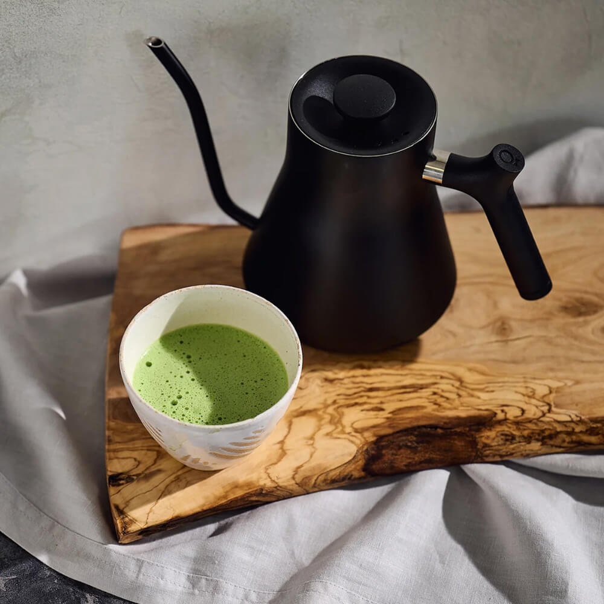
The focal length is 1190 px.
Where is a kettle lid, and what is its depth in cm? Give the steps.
Pixel: (363, 106)
Edge pixels: (289, 101), (436, 110)
Size in the image = sqrt((436 - 289)**2 + (110 - 101)**2) = 147 px
Physical size ~ 9.0 cm
Distance = focal length * physical size / size in the image = 1190 * 9.0 / 147 = 72.9 cm
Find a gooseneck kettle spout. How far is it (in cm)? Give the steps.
Pixel: (201, 130)
Edge pixels: (159, 38), (250, 228)
Size in the image = sqrt((250 - 159)**2 + (228 - 38)**2) = 211 px
Physical size ~ 13.6 cm
Distance = focal length * physical size / size in the image = 1190 * 13.6 / 211 = 76.7 cm
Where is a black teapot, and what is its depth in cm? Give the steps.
Pixel: (366, 206)
Edge pixels: (152, 37), (539, 297)
Size in the image = sqrt((539 - 152)**2 + (297 - 37)**2) = 466 px
Physical size ~ 29.2 cm
Distance = focal length * physical size / size in the image = 1190 * 29.2 / 466 = 74.6 cm
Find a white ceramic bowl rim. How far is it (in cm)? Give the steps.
Pixel: (217, 425)
Edge pixels: (119, 353), (301, 367)
Size in the image = sqrt((301 - 119)**2 + (367 - 353)**2) = 183 px
Physical size ~ 10.8 cm
Distance = focal length * physical size / size in the image = 1190 * 10.8 / 183 = 70.2 cm
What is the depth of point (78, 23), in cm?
76.4
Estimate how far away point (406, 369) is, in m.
0.810
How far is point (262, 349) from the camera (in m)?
0.759
